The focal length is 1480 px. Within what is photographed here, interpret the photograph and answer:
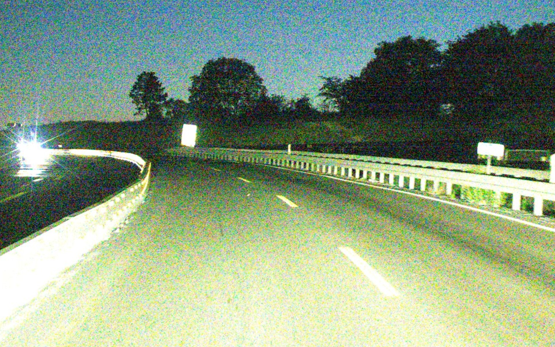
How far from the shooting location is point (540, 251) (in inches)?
768

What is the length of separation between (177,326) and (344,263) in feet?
19.5

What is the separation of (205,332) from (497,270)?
6.02 metres

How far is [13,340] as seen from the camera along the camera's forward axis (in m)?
10.8

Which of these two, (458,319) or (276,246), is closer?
(458,319)

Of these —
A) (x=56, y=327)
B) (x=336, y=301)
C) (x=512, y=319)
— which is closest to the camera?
(x=56, y=327)

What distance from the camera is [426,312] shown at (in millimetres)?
12723

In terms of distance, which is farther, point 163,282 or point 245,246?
point 245,246

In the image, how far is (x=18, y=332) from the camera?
36.7 ft

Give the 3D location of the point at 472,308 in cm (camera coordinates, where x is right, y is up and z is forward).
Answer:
(173, -118, 1310)

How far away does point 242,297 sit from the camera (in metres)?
13.7

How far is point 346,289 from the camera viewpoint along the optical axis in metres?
14.4

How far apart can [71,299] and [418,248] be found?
24.0ft

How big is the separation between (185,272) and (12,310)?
173 inches

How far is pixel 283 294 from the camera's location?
46.4 feet

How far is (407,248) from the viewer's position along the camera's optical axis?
19674 millimetres

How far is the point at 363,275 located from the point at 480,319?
3725mm

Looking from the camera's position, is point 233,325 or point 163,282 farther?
point 163,282

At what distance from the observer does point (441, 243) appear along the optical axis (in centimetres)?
2065

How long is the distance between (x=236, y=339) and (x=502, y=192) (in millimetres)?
23403

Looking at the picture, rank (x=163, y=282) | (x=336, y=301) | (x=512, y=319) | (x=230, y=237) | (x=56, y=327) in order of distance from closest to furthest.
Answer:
(x=56, y=327) → (x=512, y=319) → (x=336, y=301) → (x=163, y=282) → (x=230, y=237)

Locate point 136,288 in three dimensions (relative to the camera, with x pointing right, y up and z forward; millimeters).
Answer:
(-1371, -1108, 14442)

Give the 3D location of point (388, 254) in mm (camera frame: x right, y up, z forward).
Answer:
(1403, -1012, 18641)
